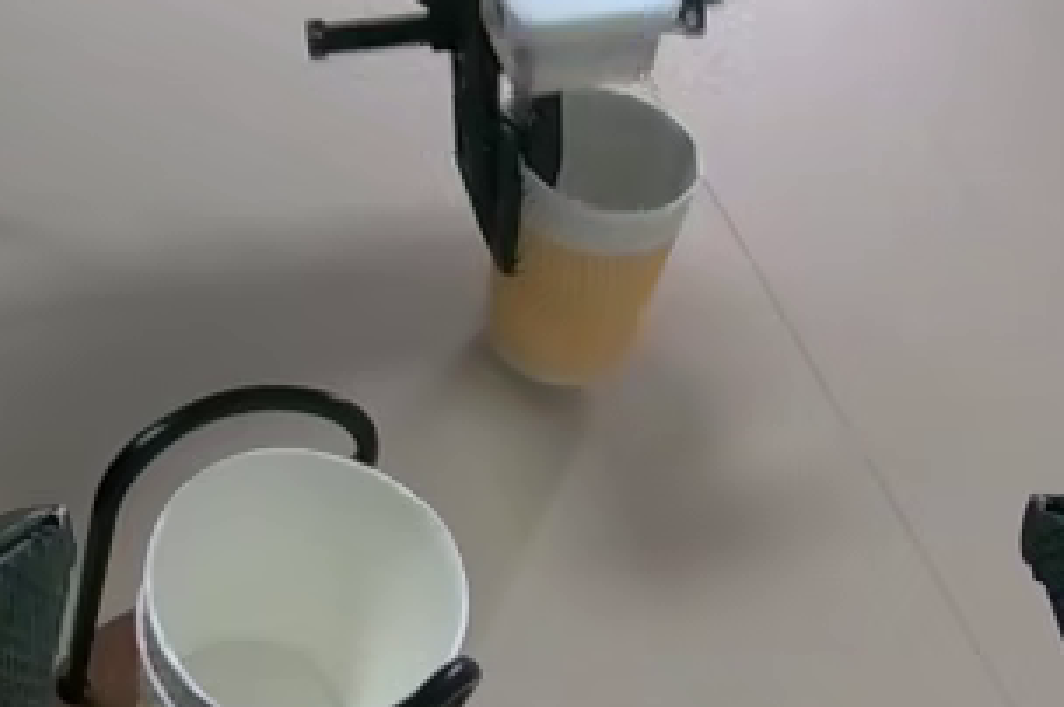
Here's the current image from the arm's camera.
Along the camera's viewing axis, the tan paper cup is 44cm out.
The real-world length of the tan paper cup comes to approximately 10cm.
